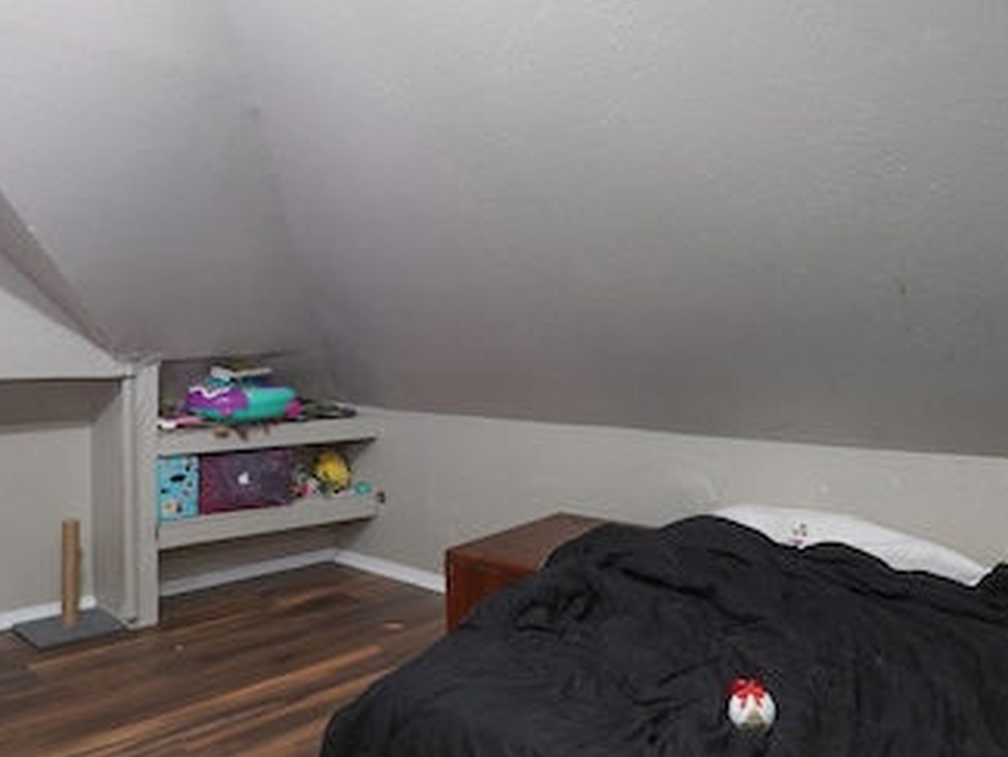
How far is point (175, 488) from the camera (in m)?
3.105
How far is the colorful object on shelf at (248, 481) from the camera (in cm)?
333.0
